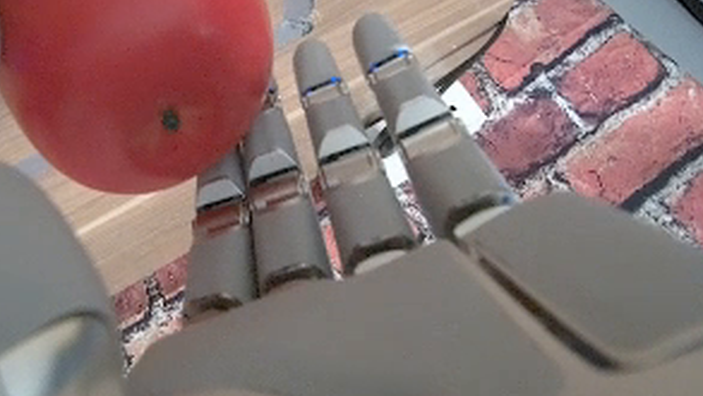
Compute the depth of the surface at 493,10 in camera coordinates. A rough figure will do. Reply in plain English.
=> The surface at 493,10 sits 43 cm from the camera.
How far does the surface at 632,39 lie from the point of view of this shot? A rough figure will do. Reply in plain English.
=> The camera is separated from the surface at 632,39 by 60 cm.
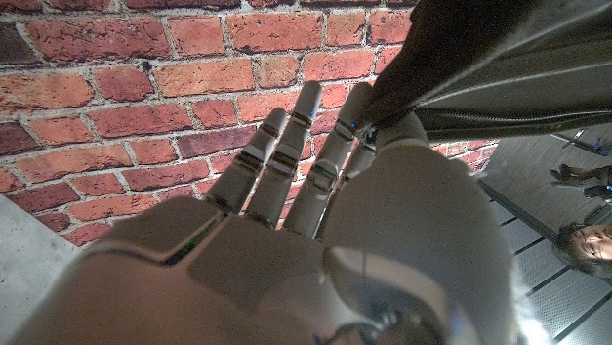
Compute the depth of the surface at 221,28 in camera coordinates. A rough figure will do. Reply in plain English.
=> The surface at 221,28 sits 42 cm from the camera.
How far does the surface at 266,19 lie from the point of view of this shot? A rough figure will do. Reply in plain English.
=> The camera is separated from the surface at 266,19 by 43 cm.
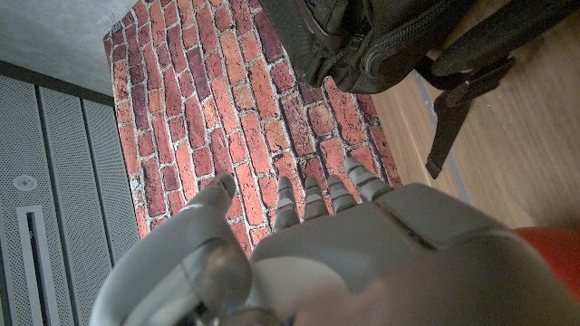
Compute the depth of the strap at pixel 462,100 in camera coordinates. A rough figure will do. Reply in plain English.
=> The strap at pixel 462,100 sits 15 cm from the camera.
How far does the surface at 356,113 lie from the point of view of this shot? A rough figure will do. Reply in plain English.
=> The camera is separated from the surface at 356,113 by 55 cm.
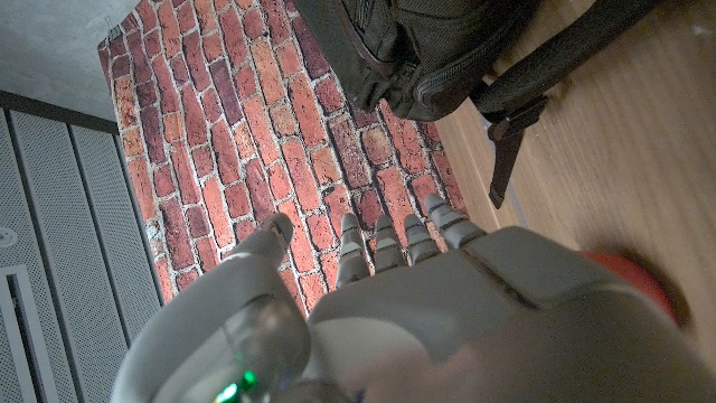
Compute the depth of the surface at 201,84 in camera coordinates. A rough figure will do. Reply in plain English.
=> The surface at 201,84 sits 74 cm from the camera.
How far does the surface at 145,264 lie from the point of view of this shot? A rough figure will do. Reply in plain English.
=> The camera is separated from the surface at 145,264 by 133 cm.
